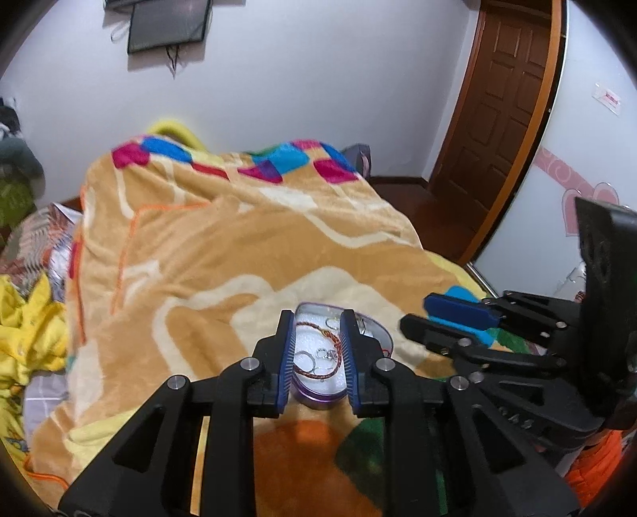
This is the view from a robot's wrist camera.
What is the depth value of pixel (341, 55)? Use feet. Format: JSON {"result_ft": 3.5}
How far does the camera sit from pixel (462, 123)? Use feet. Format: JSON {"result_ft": 5.1}
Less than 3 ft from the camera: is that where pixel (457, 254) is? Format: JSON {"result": false}
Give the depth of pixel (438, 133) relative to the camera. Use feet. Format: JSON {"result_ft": 5.9}
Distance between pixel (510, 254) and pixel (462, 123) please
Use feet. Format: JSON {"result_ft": 4.1}
